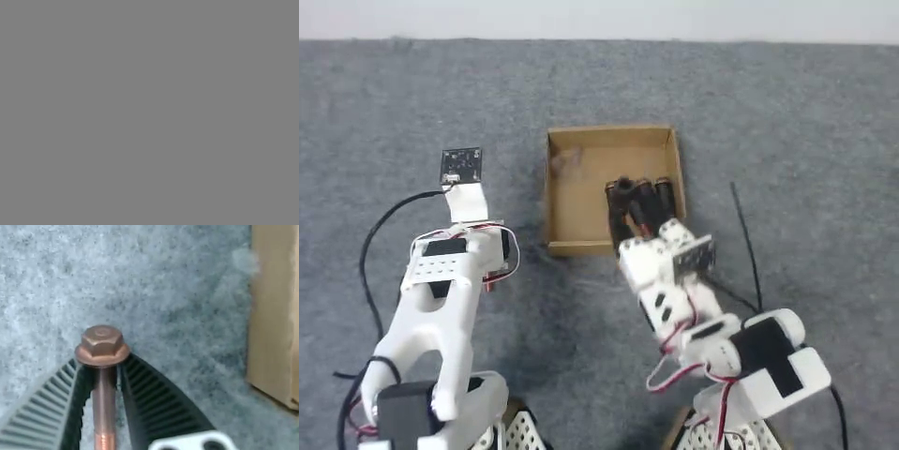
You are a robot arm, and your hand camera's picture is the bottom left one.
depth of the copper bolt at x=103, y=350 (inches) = 4
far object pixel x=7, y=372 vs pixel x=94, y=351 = pixel x=7, y=372
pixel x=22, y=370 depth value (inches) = 6
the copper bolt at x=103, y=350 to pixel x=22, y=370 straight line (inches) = 2
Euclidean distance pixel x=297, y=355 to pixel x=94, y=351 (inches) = 4
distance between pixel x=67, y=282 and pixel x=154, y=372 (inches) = 3
